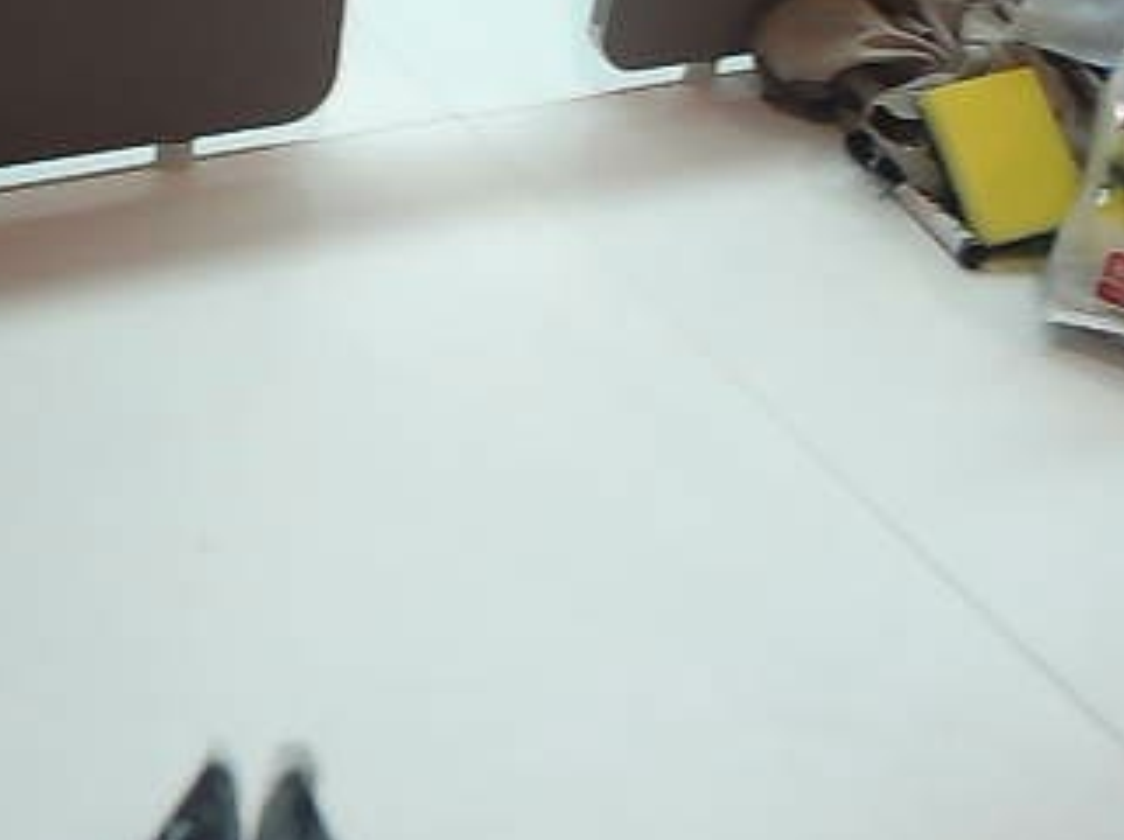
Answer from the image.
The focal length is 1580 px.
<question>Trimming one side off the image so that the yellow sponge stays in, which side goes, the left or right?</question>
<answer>left</answer>
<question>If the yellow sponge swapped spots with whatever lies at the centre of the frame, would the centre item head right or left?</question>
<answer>right</answer>
